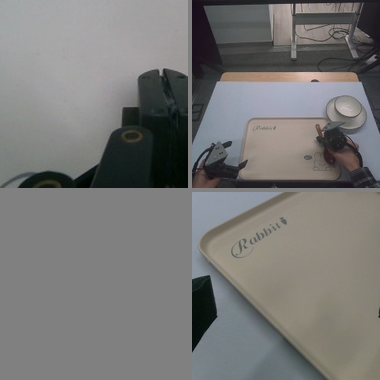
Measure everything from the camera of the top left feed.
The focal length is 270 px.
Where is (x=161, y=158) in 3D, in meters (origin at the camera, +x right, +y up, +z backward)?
(0.019, -0.018, -0.074)

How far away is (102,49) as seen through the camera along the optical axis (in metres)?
0.128

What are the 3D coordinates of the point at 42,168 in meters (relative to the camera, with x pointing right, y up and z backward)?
(-0.020, -0.030, -0.116)

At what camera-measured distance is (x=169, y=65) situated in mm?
120

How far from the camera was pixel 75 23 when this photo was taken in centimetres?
13.5

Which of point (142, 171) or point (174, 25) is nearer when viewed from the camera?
point (142, 171)

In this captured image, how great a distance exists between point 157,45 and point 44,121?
0.061m

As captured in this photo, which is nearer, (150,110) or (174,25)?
(150,110)

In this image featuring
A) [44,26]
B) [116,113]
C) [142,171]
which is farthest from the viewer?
[44,26]

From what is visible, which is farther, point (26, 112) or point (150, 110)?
point (26, 112)

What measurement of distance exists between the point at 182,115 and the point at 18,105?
79 mm

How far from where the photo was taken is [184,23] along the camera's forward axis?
12.4 cm

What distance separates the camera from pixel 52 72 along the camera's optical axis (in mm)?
129

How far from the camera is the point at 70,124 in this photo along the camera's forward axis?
0.394ft

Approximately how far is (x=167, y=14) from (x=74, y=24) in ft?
0.152

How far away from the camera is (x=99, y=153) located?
0.114 m

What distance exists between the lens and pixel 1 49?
138mm

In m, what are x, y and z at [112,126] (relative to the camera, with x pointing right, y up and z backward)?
(0.008, -0.014, -0.116)

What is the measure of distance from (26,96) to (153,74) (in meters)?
0.061

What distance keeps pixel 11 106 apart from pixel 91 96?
35 mm

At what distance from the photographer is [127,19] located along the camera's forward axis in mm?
131

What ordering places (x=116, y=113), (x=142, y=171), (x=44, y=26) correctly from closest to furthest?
(x=142, y=171) < (x=116, y=113) < (x=44, y=26)
